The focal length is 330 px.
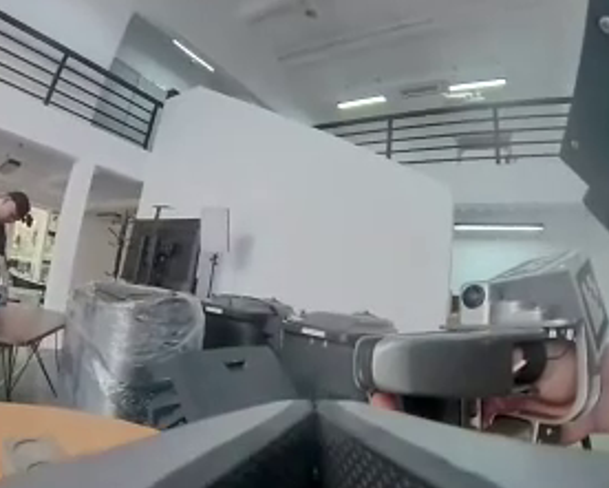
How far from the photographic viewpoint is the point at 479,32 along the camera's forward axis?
19.771 feet

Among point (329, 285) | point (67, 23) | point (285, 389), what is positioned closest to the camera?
point (285, 389)

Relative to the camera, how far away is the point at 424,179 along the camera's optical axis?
3.159 m

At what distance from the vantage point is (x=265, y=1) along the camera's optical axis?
6.421 metres

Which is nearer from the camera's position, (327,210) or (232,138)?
(327,210)

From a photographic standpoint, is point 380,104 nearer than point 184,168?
No

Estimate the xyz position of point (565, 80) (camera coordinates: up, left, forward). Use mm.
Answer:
(4043, -6513, 6374)

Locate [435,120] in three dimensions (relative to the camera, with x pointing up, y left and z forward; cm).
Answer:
(221.6, -234.9, 545.7)

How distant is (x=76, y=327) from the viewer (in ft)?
6.338

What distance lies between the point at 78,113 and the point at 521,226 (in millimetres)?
7839

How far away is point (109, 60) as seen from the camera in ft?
16.802

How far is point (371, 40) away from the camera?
279.76 inches

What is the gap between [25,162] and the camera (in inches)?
214.83

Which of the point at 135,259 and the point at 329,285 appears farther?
the point at 135,259

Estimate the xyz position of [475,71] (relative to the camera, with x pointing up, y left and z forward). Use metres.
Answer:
(4.403, -4.364, 7.269)

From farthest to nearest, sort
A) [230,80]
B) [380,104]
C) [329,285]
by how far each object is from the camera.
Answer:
[380,104], [230,80], [329,285]

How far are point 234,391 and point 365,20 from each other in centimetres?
788.5

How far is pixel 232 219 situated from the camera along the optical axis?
172.53 inches

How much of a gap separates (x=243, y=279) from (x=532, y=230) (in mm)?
4827

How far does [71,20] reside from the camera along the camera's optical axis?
14.415 feet

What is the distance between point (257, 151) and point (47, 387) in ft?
12.527

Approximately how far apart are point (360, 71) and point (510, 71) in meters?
3.955

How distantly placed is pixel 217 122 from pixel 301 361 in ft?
13.450
